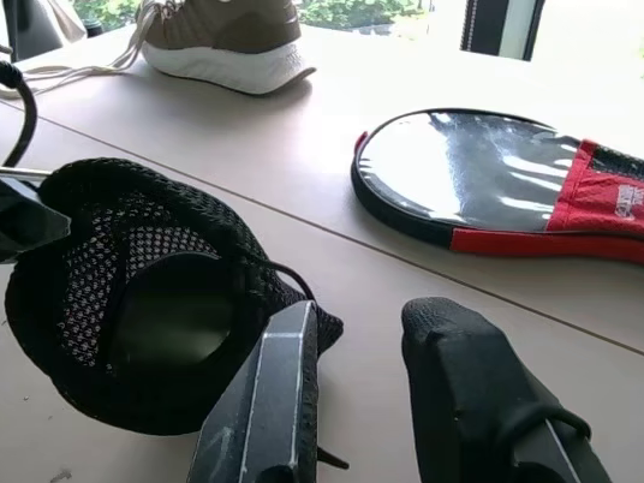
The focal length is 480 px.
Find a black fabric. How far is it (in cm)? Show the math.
Location: (136, 216)
Edges: (55, 386), (208, 196)
Span in pixels = √((208 - 55)² + (386 - 196)²) = 244 px
Real span ≈ 8.7 cm
Depth = focal length × real span / span in pixels = 480 × 8.7 / 244 = 17.1 cm
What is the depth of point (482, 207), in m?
0.342
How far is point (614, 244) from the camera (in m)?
0.313
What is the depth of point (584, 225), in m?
0.319
